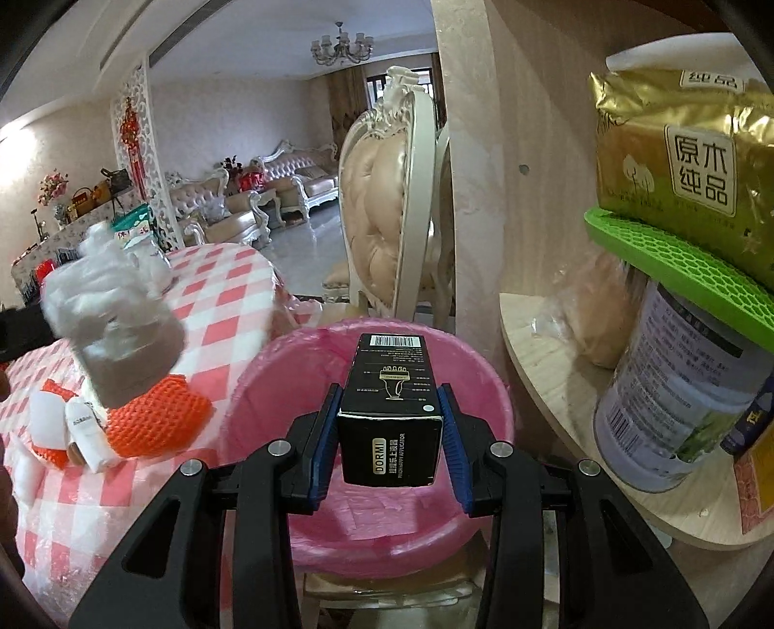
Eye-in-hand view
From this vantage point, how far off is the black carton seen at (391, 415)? 97 mm
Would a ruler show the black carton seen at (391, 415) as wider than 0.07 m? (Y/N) N
